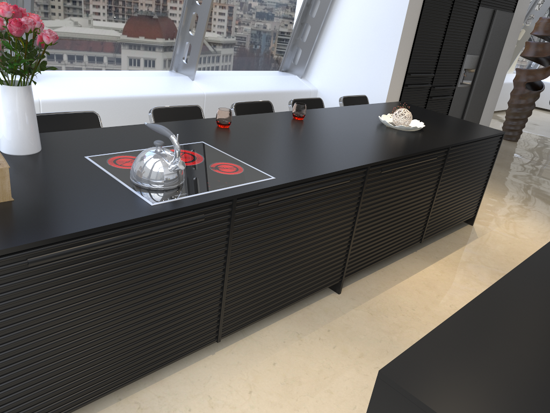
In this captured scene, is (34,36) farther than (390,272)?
No

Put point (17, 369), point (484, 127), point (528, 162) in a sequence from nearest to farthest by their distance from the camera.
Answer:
point (17, 369) → point (484, 127) → point (528, 162)

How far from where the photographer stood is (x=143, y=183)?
1.88 metres

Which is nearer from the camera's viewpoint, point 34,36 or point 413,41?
point 34,36

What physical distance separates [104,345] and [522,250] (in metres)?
3.38

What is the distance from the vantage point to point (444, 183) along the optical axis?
3.42m

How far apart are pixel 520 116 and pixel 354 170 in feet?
19.7

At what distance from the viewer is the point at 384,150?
9.36 ft

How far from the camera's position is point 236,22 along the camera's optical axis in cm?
506

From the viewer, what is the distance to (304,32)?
18.9ft

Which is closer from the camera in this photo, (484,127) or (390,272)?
(390,272)

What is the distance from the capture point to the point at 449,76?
582 cm

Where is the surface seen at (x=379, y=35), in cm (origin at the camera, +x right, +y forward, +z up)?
(110, 502, 180)

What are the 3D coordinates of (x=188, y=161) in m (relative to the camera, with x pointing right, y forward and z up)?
(-0.40, 2.22, 0.21)

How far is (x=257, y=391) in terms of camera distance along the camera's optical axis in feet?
7.00

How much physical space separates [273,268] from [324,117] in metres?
1.49

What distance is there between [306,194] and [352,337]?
853 mm

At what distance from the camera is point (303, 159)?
2482 millimetres

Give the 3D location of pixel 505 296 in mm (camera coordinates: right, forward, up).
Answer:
(730, 1510, -284)

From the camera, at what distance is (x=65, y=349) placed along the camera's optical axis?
166 centimetres

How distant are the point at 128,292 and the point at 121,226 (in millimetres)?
291

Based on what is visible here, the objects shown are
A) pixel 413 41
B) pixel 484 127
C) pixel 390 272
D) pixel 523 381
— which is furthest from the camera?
pixel 413 41

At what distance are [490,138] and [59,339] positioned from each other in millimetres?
3336
